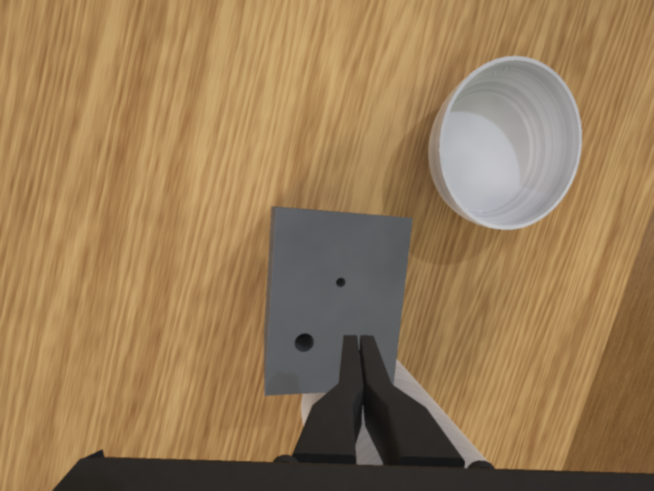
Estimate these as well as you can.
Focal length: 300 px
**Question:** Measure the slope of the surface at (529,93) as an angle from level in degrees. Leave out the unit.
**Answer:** 66

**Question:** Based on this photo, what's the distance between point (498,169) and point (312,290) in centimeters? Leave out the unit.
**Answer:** 16.5

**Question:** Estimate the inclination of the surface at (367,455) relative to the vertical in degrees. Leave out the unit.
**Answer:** 0

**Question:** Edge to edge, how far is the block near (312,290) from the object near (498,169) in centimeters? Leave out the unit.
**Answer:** 4.1

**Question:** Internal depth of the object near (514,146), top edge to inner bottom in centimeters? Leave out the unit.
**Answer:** 2.7

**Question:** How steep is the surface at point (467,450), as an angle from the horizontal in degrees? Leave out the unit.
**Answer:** 89

